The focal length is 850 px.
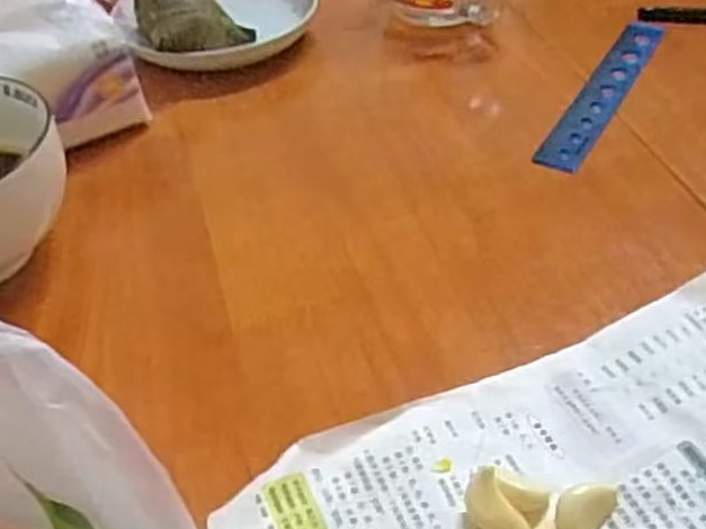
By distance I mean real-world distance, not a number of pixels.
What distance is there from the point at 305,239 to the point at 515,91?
0.219 metres

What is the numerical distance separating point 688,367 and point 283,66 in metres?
0.425

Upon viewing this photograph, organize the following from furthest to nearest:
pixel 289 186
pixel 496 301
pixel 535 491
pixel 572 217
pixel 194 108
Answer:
pixel 194 108, pixel 289 186, pixel 572 217, pixel 496 301, pixel 535 491

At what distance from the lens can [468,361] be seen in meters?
0.424

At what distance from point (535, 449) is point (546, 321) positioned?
84 millimetres

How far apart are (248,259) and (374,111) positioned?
176mm

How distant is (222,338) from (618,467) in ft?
0.701

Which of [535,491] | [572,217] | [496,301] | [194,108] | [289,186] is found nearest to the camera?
[535,491]

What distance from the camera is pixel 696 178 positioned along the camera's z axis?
52.0cm

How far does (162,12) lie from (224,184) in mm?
157

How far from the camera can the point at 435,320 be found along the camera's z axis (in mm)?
450

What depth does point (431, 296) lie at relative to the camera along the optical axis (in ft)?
1.526

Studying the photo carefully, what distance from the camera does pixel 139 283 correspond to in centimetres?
50.4

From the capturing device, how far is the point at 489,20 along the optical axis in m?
0.670

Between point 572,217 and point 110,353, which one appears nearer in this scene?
point 110,353

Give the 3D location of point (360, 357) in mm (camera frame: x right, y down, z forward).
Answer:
(5, 47, 436)

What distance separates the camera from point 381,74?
67.1 cm

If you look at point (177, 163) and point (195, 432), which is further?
point (177, 163)

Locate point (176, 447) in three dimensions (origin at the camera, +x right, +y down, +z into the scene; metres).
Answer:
(-0.080, 0.085, 0.408)

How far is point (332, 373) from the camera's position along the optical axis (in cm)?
43.0

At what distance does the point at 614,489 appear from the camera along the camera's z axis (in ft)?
1.145

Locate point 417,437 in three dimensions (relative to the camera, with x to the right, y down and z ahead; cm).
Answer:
(2.9, 7.6, 37.5)

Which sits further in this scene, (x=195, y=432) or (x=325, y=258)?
(x=325, y=258)
